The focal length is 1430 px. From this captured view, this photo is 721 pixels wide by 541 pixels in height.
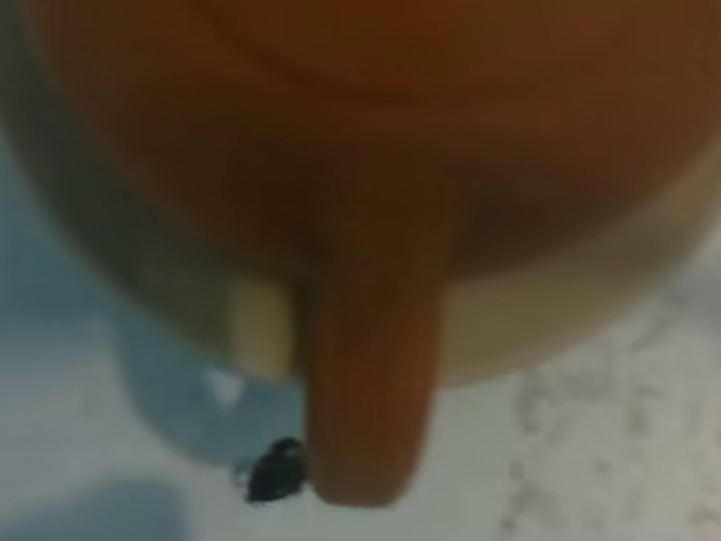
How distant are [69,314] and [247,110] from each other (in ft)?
0.19

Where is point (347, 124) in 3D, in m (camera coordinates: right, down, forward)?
(-0.001, -0.014, 0.141)

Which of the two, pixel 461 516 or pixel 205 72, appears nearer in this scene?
pixel 205 72

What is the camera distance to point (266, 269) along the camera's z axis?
16.5cm

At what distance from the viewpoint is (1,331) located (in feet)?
0.62

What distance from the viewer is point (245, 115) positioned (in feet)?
0.47

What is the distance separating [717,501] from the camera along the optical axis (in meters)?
0.20

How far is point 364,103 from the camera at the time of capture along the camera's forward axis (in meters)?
0.14

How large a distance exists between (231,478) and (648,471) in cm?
5.5

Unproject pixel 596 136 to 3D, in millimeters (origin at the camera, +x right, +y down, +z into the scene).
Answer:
(23, -13, 146)

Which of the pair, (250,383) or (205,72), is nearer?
(205,72)

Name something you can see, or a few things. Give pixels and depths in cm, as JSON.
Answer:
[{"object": "loop handle", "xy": [371, 368], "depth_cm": 14.7}]

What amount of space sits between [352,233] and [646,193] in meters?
0.03

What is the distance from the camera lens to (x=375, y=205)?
0.470 ft

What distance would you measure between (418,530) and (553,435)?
0.072ft

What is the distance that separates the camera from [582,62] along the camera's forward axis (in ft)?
0.47

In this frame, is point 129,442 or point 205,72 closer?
point 205,72

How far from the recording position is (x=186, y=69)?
144 mm
